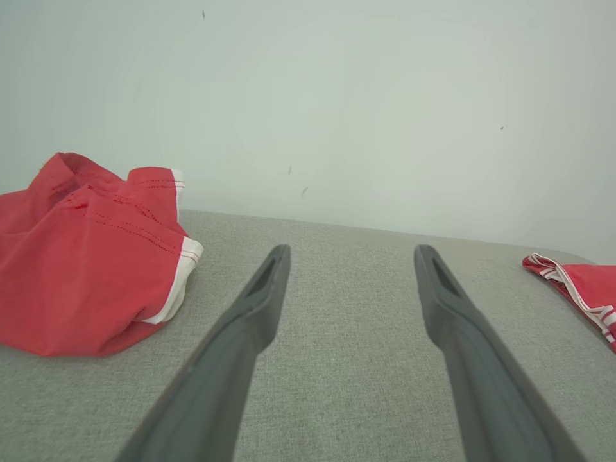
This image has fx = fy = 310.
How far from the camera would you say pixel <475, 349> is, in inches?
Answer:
2.5 inches
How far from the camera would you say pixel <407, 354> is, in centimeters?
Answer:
24.8 centimeters
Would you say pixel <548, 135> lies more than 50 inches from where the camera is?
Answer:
No
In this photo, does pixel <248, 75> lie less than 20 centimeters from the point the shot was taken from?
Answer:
No
